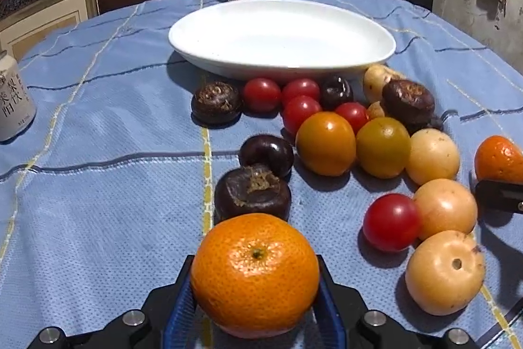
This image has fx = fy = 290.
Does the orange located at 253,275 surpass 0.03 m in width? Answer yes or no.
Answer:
Yes
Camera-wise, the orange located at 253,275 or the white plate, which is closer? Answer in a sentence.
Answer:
Weighing the orange located at 253,275 against the white plate for camera distance, the nearer is the orange.
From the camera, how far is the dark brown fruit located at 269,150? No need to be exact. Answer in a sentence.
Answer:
From the lens, the dark brown fruit located at 269,150 is about 0.17 m away.
